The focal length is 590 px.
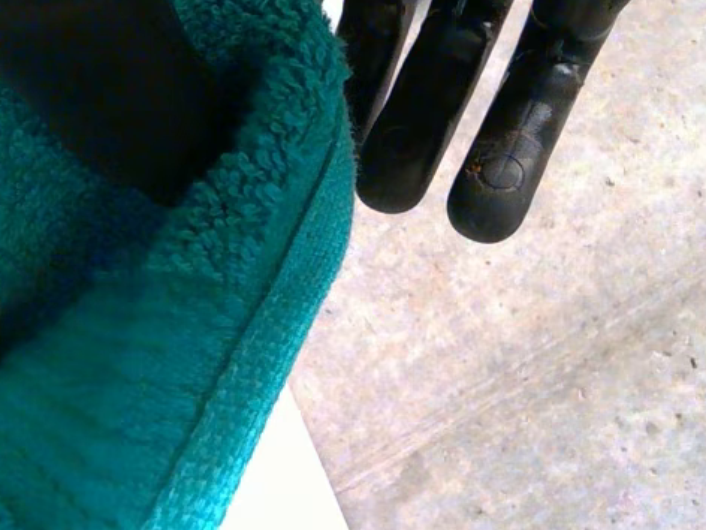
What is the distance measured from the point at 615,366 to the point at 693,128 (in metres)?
0.290

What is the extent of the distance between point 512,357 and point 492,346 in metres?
0.025

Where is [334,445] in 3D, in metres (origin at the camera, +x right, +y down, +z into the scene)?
(-0.025, 0.230, 0.772)

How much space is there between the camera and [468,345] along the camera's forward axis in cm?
73.6

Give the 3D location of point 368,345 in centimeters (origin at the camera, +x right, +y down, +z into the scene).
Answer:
(1.9, 10.5, 79.2)

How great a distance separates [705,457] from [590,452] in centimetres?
10.2

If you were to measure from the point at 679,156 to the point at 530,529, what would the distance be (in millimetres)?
445

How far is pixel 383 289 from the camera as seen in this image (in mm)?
808

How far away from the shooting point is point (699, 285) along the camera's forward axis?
2.128ft

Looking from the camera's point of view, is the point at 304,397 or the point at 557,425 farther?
the point at 304,397

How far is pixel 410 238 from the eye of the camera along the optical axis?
0.812m

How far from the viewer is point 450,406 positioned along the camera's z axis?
2.374ft

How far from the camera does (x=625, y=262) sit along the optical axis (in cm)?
68.6

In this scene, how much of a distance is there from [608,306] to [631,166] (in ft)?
0.559

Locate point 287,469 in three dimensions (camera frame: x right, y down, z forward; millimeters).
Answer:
(-75, 232, 682)

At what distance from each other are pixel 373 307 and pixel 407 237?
107 millimetres

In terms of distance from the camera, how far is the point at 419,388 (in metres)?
0.746

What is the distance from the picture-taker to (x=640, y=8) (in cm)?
76.4

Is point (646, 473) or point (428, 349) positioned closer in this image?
point (646, 473)

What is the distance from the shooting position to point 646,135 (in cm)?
71.6
